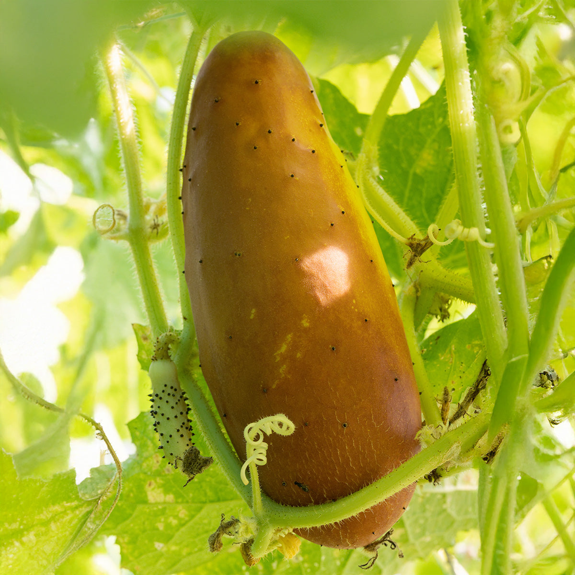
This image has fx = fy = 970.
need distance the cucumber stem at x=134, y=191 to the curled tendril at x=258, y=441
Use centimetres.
Around 11.6 cm.
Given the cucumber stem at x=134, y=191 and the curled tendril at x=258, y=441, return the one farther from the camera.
The cucumber stem.
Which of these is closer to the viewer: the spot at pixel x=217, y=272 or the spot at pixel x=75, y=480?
The spot at pixel x=217, y=272.
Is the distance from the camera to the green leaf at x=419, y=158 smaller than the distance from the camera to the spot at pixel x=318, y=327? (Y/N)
N.
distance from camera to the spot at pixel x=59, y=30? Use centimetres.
Around 29.4 cm.
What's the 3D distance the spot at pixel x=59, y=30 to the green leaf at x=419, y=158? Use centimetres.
Around 14.8 cm.
